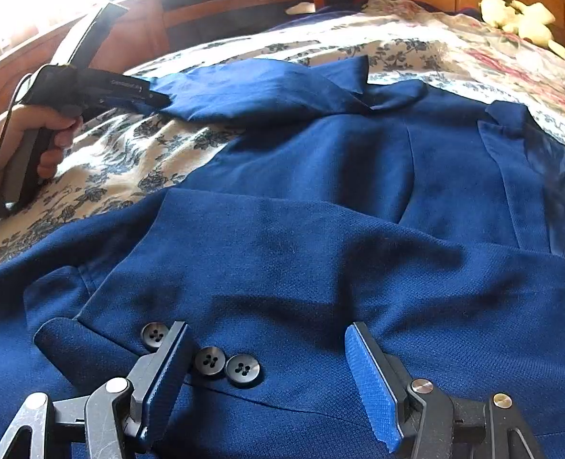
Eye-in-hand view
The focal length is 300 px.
Question: Would you say the large blue jacket at (x=323, y=222) lies more than 30 centimeters from where the camera is? Answer yes or no.
Answer: no

Question: From where this photo was taken, how far away is the point at (x=516, y=259)?
Answer: 12.7 centimeters

Question: Would the point at (x=75, y=47) be farther from the viewpoint than the point at (x=198, y=335)? Answer yes or no.
Answer: yes

Question: How much more distant than the point at (x=309, y=261) is the point at (x=480, y=148)?
Answer: 8.0 centimeters

Question: So how far away from us is the point at (x=156, y=405) in this picture?
Answer: 6.4 centimeters

